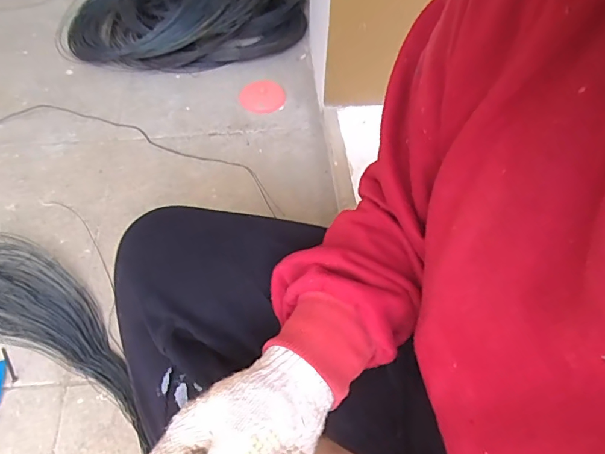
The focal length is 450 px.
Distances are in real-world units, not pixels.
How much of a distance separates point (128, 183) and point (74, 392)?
0.969 feet

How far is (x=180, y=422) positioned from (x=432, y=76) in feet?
0.854

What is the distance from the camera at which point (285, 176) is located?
27.15 inches

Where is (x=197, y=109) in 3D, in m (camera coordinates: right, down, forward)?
(-0.178, -0.198, 0.755)

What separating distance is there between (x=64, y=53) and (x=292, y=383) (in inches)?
30.41

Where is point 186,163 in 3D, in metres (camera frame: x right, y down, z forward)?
(-0.178, -0.097, 0.685)

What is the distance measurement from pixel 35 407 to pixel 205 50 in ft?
1.961

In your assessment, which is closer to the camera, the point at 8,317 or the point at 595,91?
the point at 595,91

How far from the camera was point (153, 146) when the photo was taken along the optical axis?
707 mm

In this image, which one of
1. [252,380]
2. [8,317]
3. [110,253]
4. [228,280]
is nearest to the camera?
[252,380]

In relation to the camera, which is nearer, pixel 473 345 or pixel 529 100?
pixel 529 100

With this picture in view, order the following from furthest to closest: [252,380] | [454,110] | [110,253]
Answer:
[110,253] > [252,380] > [454,110]

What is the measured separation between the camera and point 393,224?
1.161 feet

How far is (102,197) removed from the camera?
0.646 meters

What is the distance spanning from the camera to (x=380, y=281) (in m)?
0.324

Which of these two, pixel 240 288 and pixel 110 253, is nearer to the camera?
pixel 240 288

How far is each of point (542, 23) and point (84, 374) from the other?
0.533 meters

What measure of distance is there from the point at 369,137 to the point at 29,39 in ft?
2.165

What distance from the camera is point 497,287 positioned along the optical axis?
24.4cm

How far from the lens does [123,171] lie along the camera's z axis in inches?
26.70

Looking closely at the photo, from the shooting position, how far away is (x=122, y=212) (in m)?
0.634

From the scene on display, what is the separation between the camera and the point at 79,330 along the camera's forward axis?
53.5 centimetres

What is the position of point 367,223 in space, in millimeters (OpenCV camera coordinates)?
(52, -3, 362)
